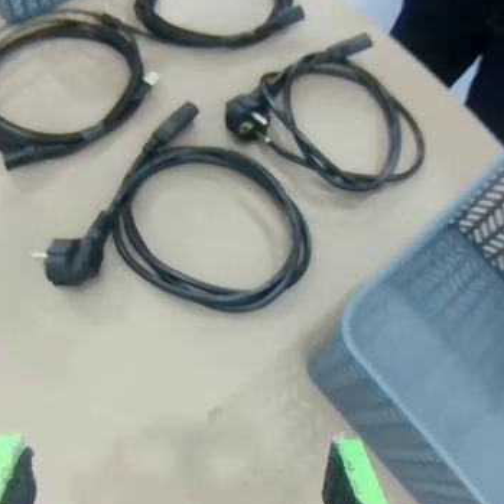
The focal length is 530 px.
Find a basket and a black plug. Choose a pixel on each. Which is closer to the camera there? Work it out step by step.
Basket: pixel (498, 366), depth ~ 42.4 cm
Black plug: pixel (72, 260), depth ~ 37.9 cm
Compare the depths: 37.9 < 42.4
Closer: black plug
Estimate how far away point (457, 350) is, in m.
0.42
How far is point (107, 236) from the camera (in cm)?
42.1
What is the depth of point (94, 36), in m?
0.47
